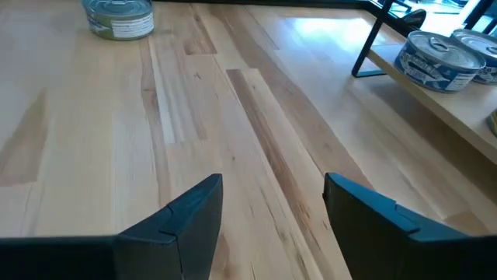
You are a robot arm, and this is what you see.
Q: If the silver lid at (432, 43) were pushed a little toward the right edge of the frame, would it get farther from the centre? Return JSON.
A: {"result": "yes"}
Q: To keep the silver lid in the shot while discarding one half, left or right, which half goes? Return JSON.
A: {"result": "left"}
